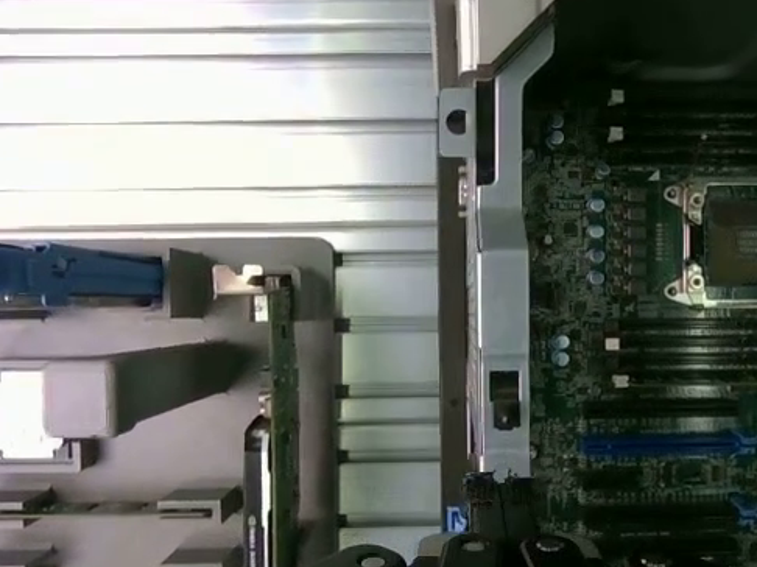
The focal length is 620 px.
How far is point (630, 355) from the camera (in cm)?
34.9
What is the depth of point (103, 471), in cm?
36.3
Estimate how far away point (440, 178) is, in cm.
35.2
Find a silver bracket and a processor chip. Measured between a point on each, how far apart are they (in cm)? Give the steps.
Silver bracket: pixel (458, 131), depth ≈ 21.9 cm
Processor chip: pixel (753, 235), depth ≈ 35.2 cm
Difference in the image plane ≈ 16.9 cm
Depth difference = 35.2 - 21.9 = 13.3 cm
Distance = √(difference in the image plane² + depth difference²) = √(16.9² + 13.3²) = 21.5 cm
